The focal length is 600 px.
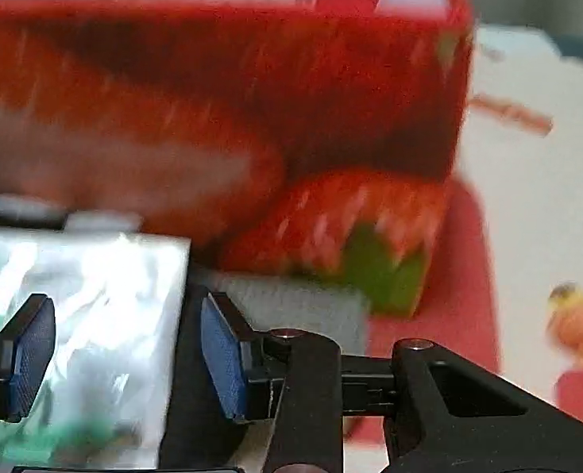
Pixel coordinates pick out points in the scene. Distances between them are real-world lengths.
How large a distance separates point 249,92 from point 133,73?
0.039m

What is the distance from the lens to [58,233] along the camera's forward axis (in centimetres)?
21.2

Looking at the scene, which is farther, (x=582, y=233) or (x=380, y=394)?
(x=582, y=233)

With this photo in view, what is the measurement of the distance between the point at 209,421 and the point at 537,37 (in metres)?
0.448

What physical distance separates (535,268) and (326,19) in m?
0.165

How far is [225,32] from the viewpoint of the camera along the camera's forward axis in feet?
0.562

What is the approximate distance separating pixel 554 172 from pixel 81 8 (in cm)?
26.8

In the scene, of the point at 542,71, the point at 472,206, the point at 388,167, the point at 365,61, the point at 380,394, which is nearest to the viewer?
the point at 380,394

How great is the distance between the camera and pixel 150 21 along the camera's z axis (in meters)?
0.172

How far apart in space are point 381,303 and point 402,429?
146 mm

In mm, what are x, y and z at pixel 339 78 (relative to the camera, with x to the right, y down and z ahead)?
(16, -47, 176)

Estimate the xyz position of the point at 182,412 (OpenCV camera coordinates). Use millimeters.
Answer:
(-33, 58, 186)

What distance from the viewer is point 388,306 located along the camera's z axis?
23.8 cm

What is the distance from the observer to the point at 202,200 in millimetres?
217

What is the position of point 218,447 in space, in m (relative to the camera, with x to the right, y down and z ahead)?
(-0.021, 0.069, 0.185)

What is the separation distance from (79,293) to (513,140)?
0.267m

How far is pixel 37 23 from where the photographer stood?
177mm

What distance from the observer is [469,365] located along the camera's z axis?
0.325 feet

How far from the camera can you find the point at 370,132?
18.7 centimetres

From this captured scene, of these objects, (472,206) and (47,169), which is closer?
(47,169)

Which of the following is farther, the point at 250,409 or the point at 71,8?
the point at 71,8

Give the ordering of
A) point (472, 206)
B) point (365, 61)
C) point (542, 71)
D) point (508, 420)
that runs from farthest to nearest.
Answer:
point (542, 71) > point (472, 206) > point (365, 61) > point (508, 420)

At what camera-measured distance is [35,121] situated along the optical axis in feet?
0.671
